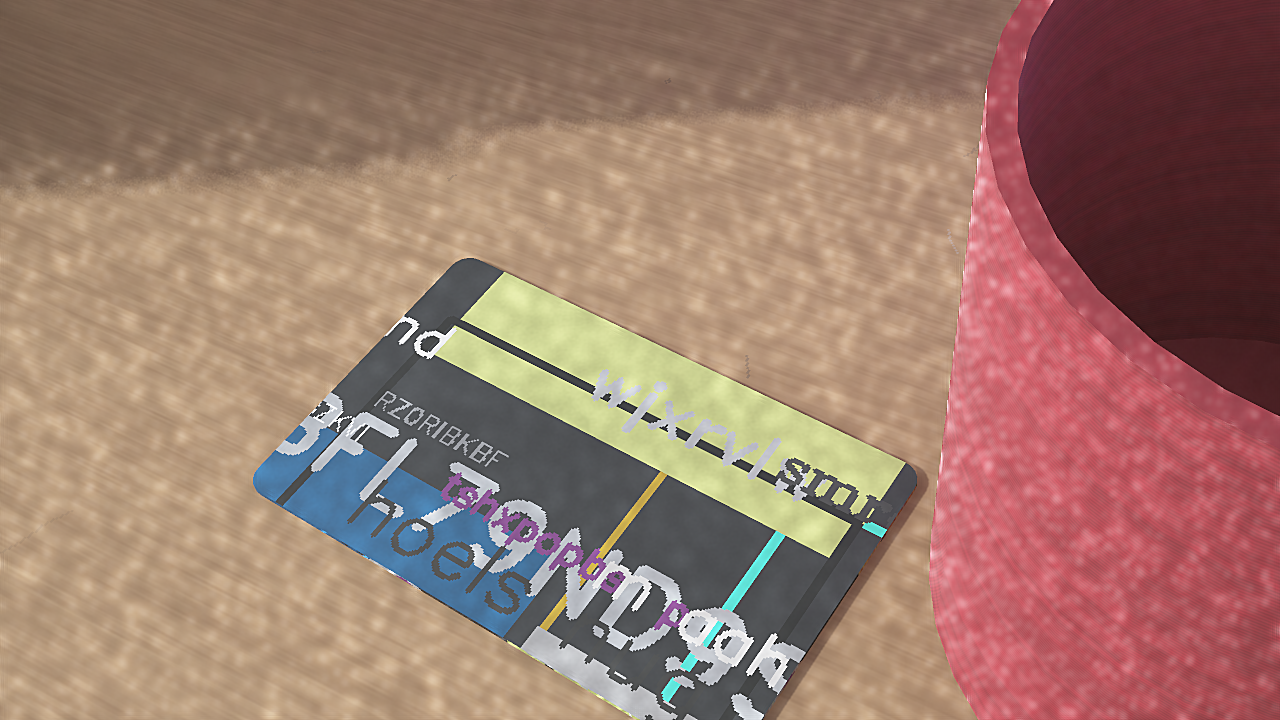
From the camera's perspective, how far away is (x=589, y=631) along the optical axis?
0.211m

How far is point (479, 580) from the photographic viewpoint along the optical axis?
21.7 centimetres

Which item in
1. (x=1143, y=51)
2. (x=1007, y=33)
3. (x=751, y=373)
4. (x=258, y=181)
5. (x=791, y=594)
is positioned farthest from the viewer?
(x=258, y=181)

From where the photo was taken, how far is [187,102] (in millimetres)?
288

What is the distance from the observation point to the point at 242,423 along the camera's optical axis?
0.240 metres

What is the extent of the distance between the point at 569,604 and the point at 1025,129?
3.59 inches

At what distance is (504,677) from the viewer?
0.209m

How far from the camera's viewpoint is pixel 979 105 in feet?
0.886

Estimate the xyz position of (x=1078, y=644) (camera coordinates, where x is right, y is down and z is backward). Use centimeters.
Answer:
(4.7, 3.0, -16.4)

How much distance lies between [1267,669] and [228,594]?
141 mm

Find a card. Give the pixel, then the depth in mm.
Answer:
(591, 497), 225 mm

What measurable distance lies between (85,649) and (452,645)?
0.172 ft

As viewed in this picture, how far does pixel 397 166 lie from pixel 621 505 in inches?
3.33

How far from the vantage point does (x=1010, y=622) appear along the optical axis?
17.5 cm

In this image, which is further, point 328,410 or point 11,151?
point 11,151

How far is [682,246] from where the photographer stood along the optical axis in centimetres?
25.5

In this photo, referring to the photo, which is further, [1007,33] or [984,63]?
[984,63]

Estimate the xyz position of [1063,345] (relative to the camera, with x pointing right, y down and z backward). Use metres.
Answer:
(0.038, -0.001, -0.137)
